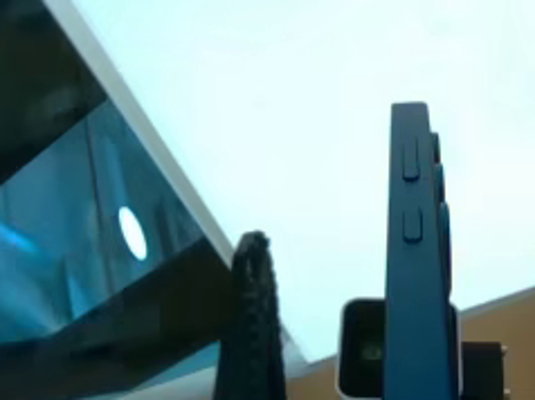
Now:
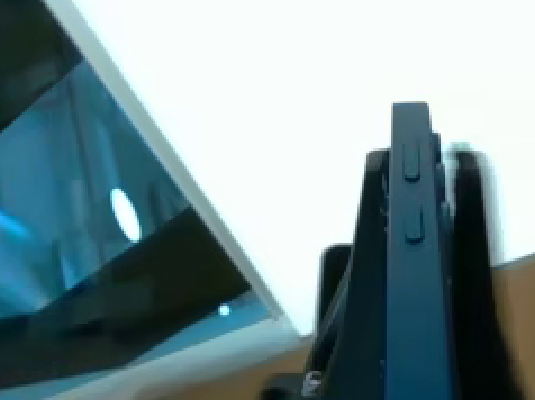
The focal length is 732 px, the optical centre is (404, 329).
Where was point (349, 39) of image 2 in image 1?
[364, 81]
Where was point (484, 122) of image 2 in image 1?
[493, 160]
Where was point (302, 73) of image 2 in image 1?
[317, 112]
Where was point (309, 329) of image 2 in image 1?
[315, 355]
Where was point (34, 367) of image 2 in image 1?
[44, 389]
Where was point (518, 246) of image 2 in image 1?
[523, 277]
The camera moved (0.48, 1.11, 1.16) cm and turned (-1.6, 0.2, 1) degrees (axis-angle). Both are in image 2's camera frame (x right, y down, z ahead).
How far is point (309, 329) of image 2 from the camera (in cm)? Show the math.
Same point in image 1: (315, 355)
Lens distortion: small
Corrected for the turn = (315, 355) rotated by (1.6, -0.2, -1) degrees = (313, 336)
Shift in y = 336 - 329 = 7 px, too small to triangulate
Estimated depth ≈ 95.3 cm
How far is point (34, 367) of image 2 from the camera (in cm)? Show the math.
Same point in image 1: (44, 389)
Lens distortion: small
Corrected for the turn = (44, 389) rotated by (1.6, -0.2, -1) degrees = (42, 375)
Shift in x = 42 - 34 = 8 px, too small to triangulate
Estimated depth ≈ 89.0 cm
